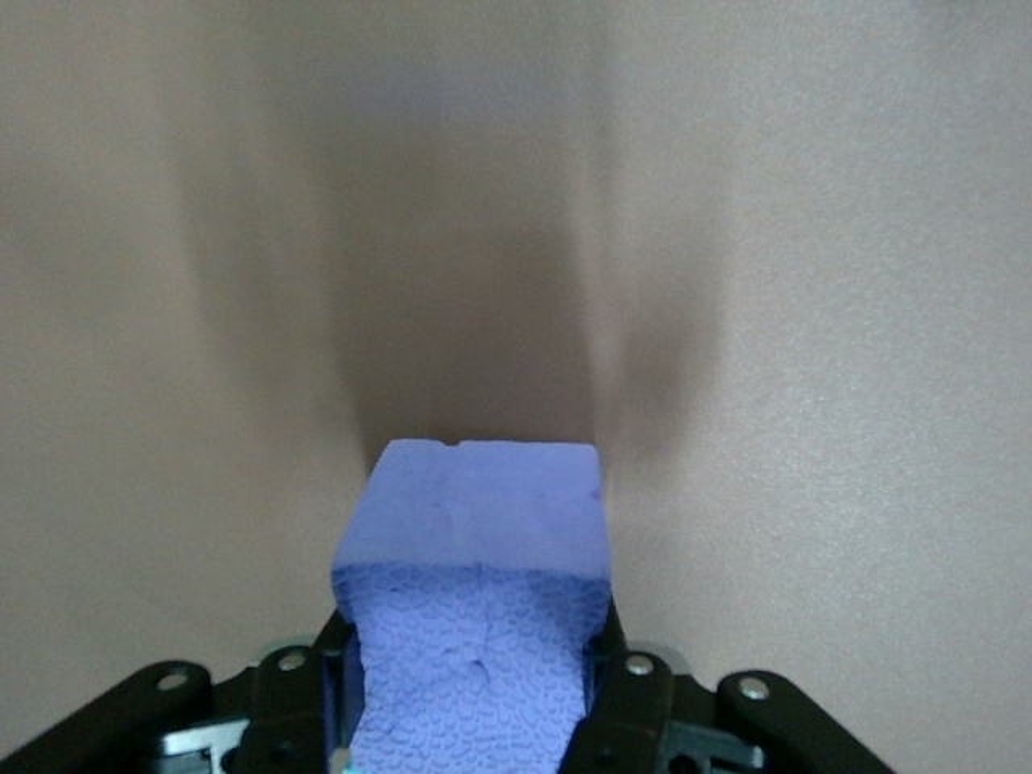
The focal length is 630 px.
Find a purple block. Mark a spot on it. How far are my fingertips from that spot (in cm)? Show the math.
Where the fingertips would meet: pixel (481, 630), depth ≈ 16.4 cm
Purple block: pixel (471, 563), depth ≈ 12.1 cm
Ahead = object depth − fingertip depth = 12.1 − 16.4 = -4.3 cm
Right of the fingertips ≈ 0.1 cm
Down from the fingertips ≈ -2.9 cm
Distance = √(ahead² + right² + down²) = √((-4.3)² + 0.1² + (-2.9)²) = 5.2 cm
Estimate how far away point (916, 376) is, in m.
0.15
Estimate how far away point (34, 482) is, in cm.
22.7
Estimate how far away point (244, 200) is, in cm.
17.4
